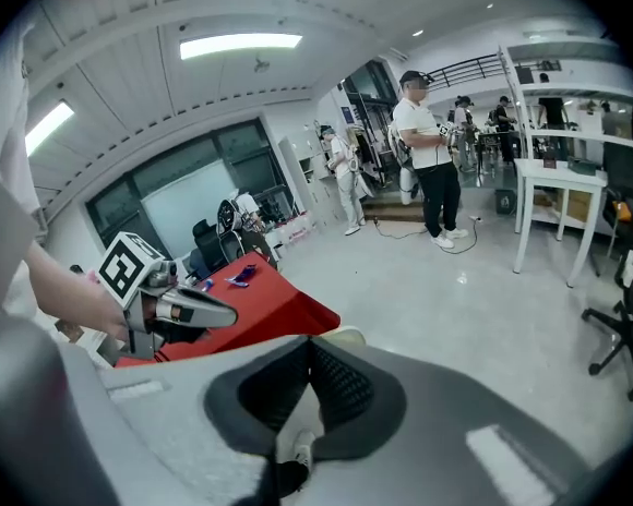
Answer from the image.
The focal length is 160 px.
Please give distance of the spot at (242, 127) from the spot at (392, 305). Measured in 3D, the distance from the spot at (242, 127) to the spot at (392, 305) is 12.3ft.
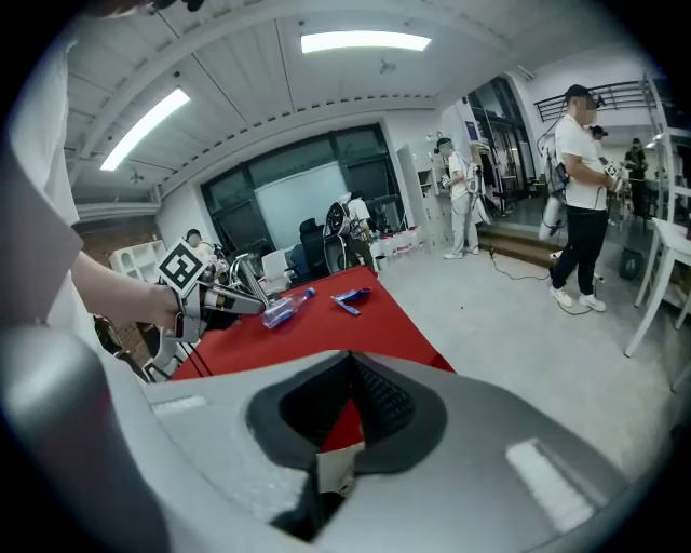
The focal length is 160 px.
Please give distance of the spot at (409, 193) from the spot at (370, 172). Measured in 3D, the distance from the spot at (409, 193) to the spot at (370, 172) is 2.7ft.
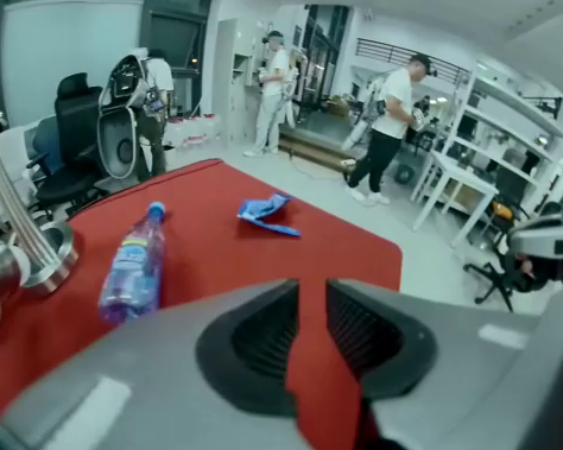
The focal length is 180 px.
Please give distance of the spot at (273, 151) from the spot at (272, 274). Measured in 3D, the distance from the spot at (273, 151) to the spot at (272, 274) is 8.6ft.
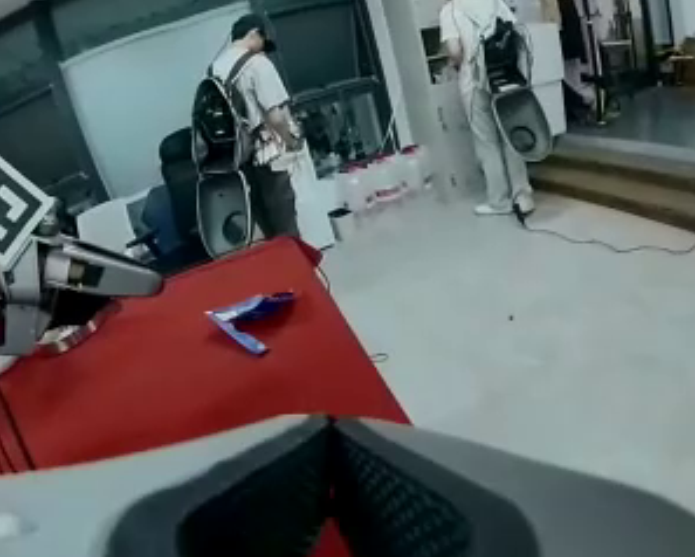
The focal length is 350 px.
Please give distance of the spot at (347, 179) from the spot at (305, 272). Measured in 3D, the distance from the spot at (347, 179) to the spot at (305, 272) is 7.2ft.
